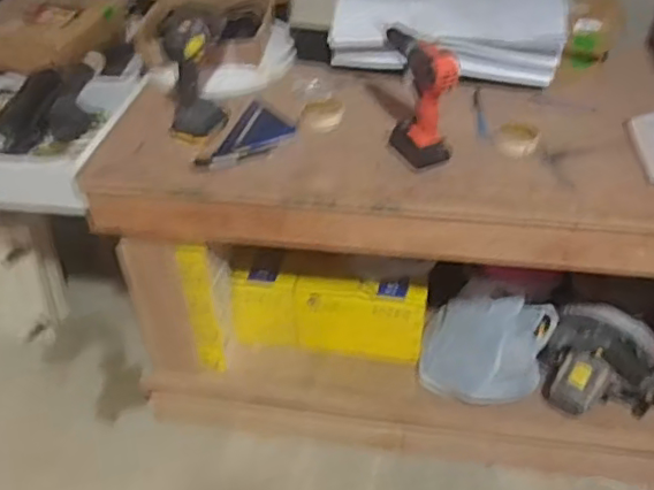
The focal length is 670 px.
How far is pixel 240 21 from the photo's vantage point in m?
1.692

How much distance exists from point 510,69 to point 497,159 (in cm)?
27.1

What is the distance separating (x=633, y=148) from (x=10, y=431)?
1785 mm

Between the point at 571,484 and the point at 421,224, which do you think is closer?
the point at 421,224

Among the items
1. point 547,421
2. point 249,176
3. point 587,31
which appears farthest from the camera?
point 547,421

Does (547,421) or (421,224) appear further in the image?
(547,421)

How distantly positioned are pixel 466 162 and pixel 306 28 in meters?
0.532

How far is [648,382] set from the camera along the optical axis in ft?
5.023

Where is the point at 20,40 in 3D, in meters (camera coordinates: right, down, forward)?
(-0.714, -0.475, 1.565)

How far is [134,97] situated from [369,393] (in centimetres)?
92.6

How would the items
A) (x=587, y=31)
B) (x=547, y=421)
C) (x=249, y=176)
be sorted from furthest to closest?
(x=547, y=421) → (x=587, y=31) → (x=249, y=176)

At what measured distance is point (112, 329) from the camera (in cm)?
214.2

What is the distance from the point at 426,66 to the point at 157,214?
1.948ft

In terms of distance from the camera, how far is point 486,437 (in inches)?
65.80

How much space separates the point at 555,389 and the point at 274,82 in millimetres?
964

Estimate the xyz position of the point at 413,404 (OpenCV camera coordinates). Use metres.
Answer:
(0.220, 0.404, 1.691)

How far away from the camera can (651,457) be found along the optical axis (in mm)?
1662

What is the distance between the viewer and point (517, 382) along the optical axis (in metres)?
1.591

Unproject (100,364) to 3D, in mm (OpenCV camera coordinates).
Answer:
(-702, 370, 2086)

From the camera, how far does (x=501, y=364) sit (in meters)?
1.580

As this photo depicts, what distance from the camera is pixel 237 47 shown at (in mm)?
1516

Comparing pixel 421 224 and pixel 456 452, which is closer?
pixel 421 224

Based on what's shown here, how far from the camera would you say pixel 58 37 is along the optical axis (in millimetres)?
1567
